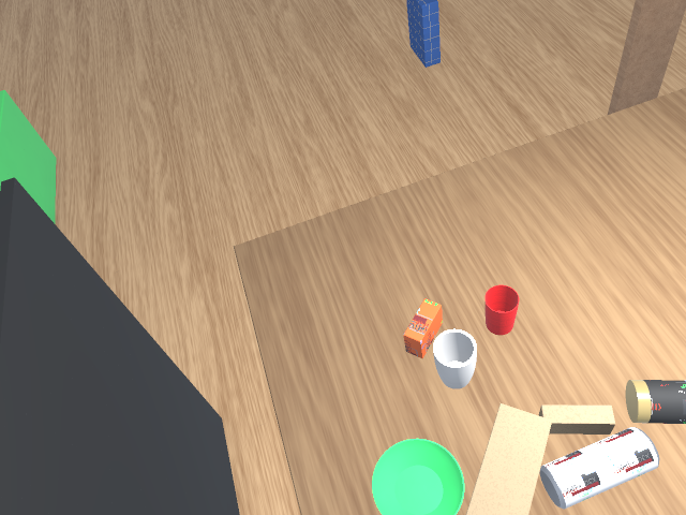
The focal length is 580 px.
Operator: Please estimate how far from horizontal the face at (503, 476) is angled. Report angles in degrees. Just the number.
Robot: 0
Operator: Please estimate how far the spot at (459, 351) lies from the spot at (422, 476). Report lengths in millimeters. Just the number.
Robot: 180
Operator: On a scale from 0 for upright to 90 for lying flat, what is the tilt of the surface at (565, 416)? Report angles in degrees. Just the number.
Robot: 89
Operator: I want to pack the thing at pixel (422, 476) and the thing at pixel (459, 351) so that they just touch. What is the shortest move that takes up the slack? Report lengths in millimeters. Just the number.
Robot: 87
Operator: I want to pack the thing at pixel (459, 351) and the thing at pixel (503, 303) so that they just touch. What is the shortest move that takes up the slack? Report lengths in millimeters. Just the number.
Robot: 58
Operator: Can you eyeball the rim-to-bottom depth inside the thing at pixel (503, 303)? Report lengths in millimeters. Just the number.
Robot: 65
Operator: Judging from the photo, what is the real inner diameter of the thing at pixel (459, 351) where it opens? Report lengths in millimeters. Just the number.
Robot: 49
